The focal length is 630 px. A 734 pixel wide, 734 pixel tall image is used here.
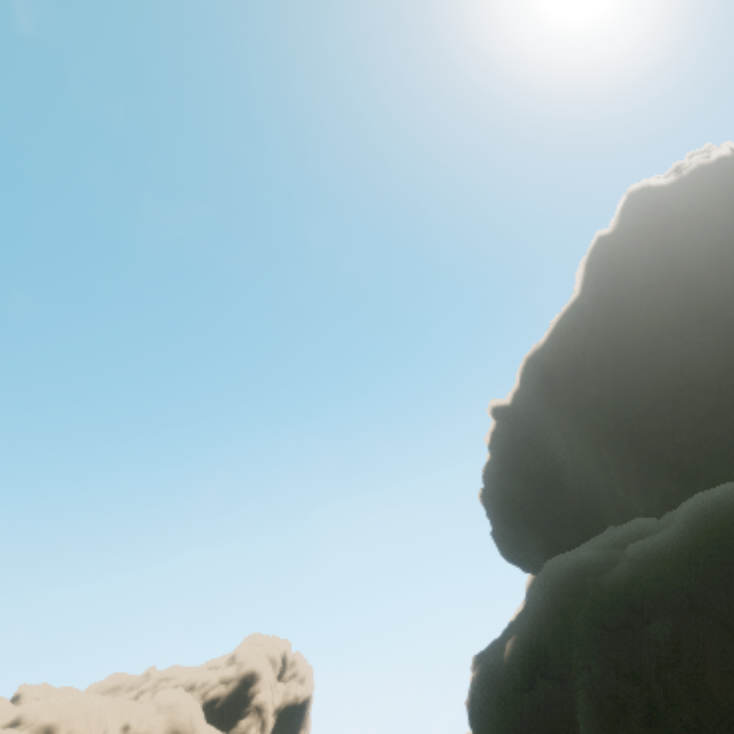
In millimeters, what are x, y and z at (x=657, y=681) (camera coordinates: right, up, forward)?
(9825, -10534, 22213)

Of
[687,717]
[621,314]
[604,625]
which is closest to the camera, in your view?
[687,717]

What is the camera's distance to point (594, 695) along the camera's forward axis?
913 inches

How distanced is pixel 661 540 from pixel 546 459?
85.9ft

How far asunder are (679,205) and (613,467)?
714 inches

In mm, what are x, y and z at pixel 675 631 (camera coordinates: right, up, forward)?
(10505, -8924, 22264)

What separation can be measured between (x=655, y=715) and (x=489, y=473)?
36906 mm

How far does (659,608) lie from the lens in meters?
23.4

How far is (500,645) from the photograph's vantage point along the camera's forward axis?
2904cm

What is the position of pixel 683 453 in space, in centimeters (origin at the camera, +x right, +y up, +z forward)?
(1875, -497, 3804)

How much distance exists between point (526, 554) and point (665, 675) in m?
35.9

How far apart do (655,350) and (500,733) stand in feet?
79.6

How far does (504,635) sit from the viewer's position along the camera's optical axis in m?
29.3

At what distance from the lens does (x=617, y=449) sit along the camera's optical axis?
133 feet

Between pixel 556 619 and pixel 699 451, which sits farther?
pixel 699 451

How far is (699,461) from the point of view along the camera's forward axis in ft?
124

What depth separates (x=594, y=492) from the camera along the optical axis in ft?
153

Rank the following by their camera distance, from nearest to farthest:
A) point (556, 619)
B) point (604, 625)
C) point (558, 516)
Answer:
point (604, 625)
point (556, 619)
point (558, 516)

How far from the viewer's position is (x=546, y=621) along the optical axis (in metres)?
26.5

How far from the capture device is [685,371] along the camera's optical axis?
39.3 m

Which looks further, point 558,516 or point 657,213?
point 558,516

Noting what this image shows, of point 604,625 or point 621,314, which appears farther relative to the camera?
point 621,314

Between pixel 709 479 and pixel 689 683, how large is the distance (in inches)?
668
